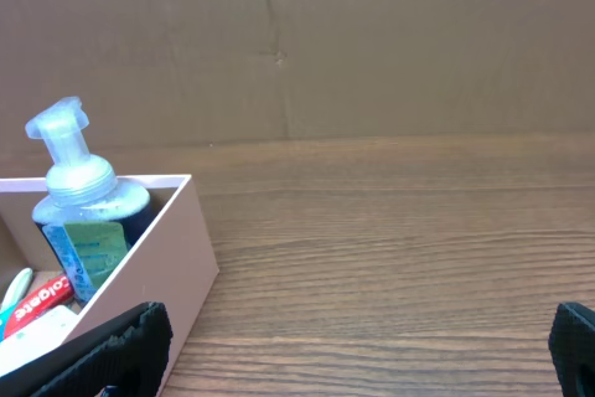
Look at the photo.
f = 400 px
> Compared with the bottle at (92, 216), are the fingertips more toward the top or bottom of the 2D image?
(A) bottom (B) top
(A)
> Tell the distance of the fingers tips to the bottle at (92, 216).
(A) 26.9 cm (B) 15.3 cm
(A)
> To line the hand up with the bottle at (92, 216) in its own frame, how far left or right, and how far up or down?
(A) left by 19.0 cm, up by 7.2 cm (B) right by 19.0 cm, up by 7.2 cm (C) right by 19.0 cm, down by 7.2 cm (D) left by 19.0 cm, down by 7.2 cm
(D)
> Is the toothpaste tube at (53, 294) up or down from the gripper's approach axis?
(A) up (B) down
(B)
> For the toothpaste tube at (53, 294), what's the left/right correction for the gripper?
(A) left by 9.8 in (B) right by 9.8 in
(A)
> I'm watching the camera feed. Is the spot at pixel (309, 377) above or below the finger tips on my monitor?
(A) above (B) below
(B)
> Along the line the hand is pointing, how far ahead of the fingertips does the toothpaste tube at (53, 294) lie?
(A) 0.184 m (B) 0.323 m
(A)
